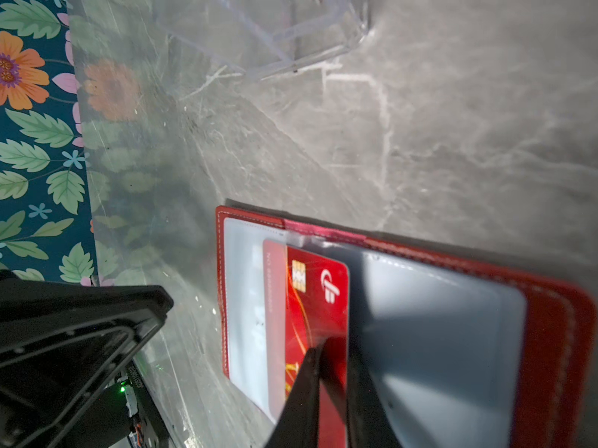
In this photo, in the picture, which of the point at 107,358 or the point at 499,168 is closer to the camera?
the point at 499,168

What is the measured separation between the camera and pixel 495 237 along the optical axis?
60 mm

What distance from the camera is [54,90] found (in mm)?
494

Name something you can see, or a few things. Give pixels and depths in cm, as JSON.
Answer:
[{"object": "red credit card", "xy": [306, 306], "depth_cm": 10.8}]

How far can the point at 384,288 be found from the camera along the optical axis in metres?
0.082

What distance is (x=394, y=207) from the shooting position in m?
0.079

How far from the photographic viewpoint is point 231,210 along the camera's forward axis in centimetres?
15.0

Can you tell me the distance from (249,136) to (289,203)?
4.2 cm

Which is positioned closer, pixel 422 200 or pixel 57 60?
pixel 422 200

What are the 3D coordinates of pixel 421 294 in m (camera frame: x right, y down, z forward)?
(0.038, 0.020, 0.074)

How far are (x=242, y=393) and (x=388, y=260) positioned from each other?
0.147 meters

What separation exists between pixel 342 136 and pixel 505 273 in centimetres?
6.4

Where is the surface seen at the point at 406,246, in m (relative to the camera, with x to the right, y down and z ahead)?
(0.035, 0.007, 0.078)

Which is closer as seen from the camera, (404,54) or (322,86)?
(404,54)

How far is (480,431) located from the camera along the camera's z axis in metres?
0.066

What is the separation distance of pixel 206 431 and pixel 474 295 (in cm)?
25.5

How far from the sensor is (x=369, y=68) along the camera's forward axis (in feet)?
0.259

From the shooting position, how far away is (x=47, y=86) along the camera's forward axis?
489 millimetres
